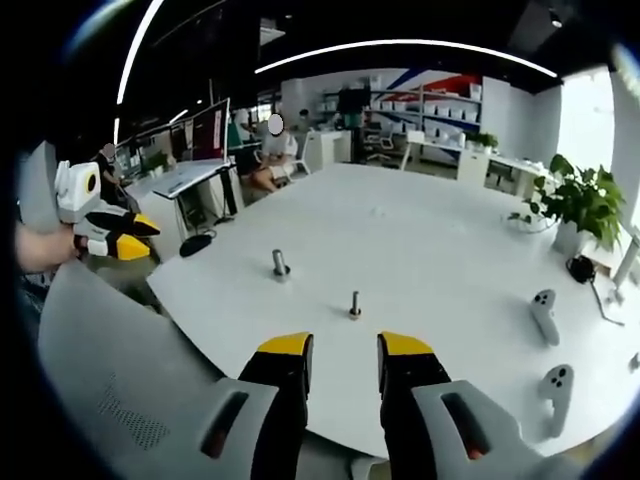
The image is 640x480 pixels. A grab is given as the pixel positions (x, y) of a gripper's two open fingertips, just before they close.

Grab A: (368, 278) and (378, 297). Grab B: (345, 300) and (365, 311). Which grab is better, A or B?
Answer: B

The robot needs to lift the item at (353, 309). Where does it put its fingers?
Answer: [[343, 299], [369, 310]]

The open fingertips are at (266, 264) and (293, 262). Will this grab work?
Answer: Yes

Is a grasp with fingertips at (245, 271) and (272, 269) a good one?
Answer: No

